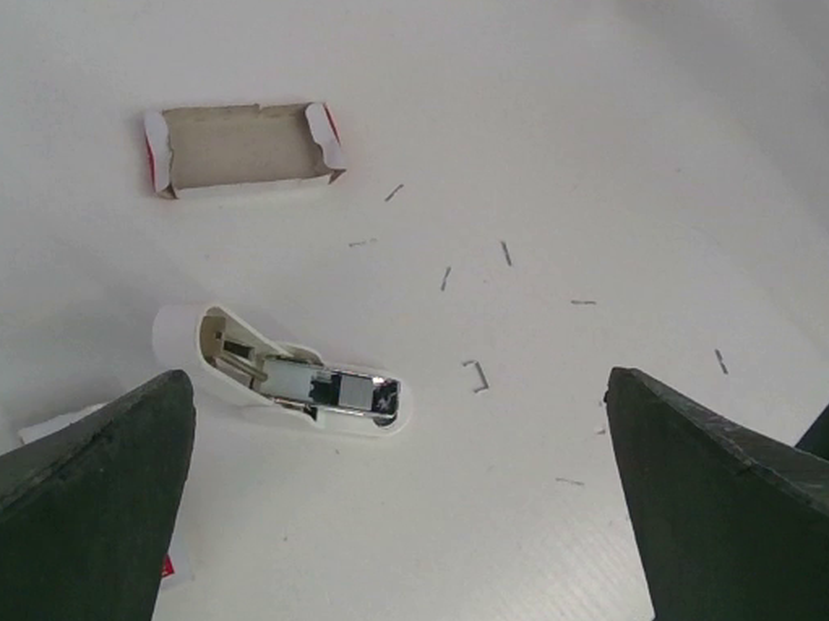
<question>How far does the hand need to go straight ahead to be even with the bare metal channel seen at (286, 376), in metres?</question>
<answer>0.062 m</answer>
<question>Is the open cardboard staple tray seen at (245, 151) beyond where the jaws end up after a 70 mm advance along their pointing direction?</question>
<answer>yes</answer>
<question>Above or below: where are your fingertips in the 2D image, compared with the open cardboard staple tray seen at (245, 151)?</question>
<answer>below</answer>
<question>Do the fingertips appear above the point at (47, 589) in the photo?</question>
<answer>yes</answer>
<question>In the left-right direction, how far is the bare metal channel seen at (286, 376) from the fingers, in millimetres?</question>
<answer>43 mm left</answer>
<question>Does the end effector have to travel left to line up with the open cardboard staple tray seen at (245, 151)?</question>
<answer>yes</answer>
